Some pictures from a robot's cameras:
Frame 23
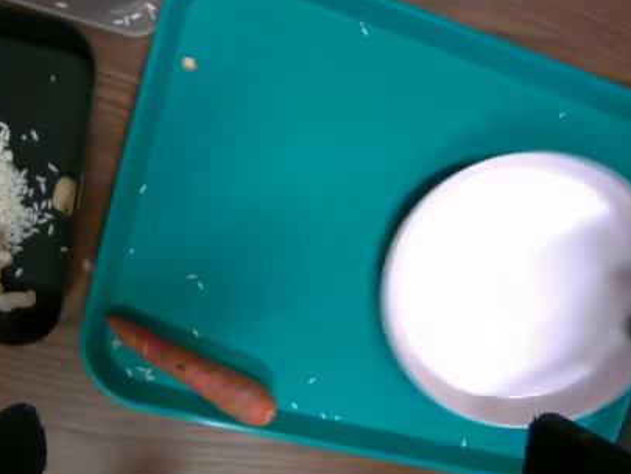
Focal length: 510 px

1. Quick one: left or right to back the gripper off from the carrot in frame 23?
right
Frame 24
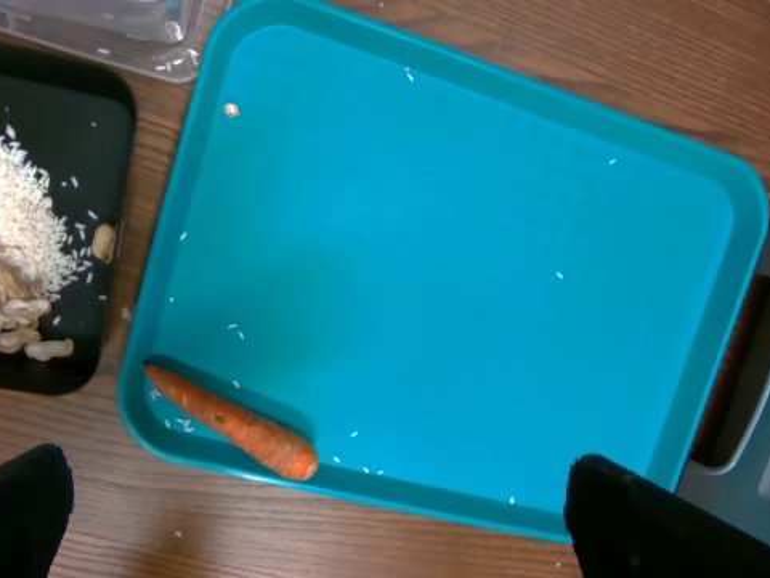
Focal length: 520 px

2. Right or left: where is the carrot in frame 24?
left
